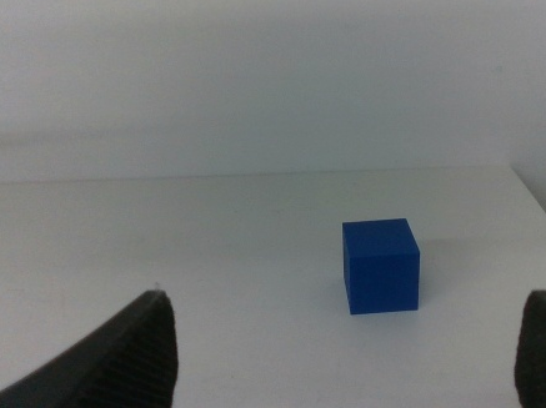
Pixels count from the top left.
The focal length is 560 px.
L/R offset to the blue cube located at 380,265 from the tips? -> Should be 3.6 centimeters to the right.
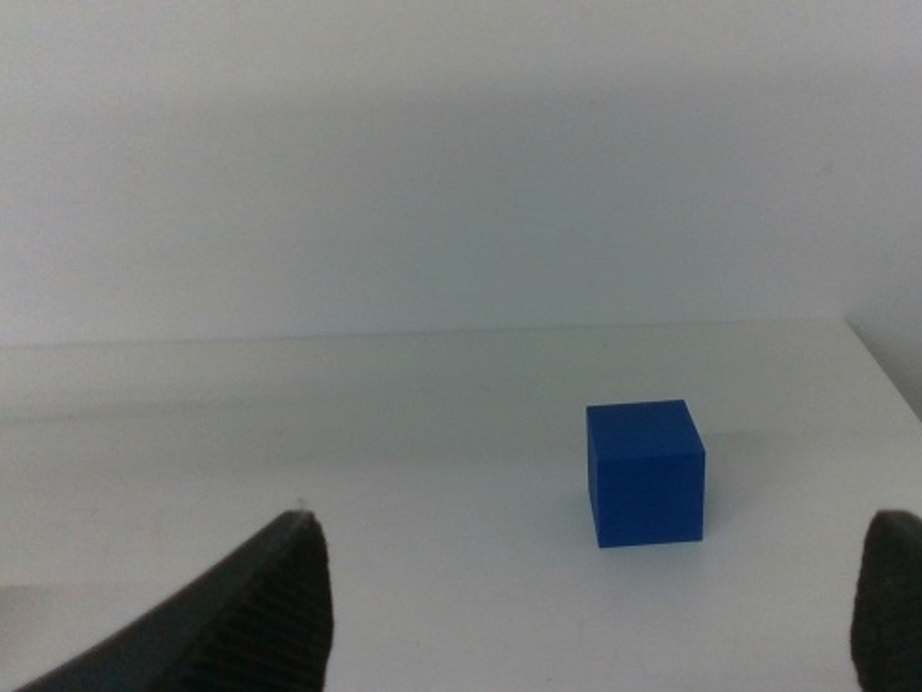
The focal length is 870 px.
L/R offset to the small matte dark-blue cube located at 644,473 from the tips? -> Should be 3.6 centimeters to the right.
